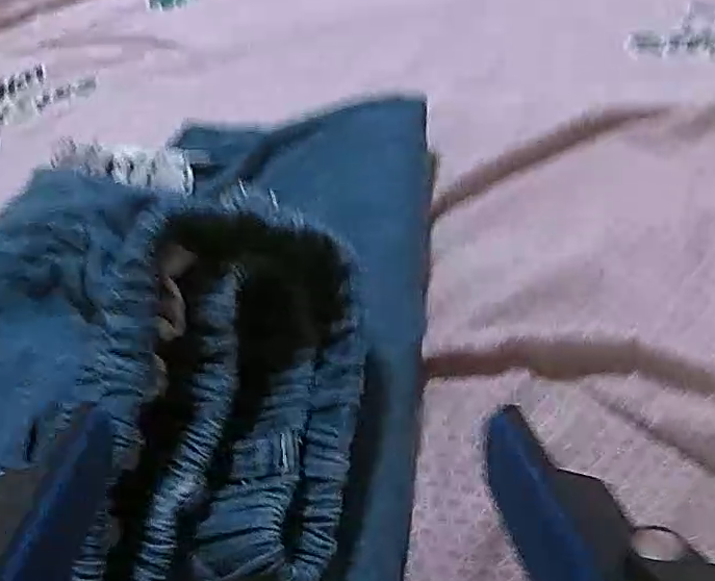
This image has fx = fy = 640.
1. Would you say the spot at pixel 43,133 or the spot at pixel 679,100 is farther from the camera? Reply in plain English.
Depth comparison of the spot at pixel 43,133 and the spot at pixel 679,100: the farther is the spot at pixel 43,133.
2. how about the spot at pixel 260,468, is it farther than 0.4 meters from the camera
No.
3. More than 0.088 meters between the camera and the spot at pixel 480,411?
Yes.
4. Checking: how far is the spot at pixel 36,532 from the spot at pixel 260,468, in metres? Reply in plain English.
distance from the spot at pixel 36,532 to the spot at pixel 260,468 is roughly 0.082 meters
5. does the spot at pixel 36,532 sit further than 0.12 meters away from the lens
No.
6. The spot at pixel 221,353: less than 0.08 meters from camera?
No.
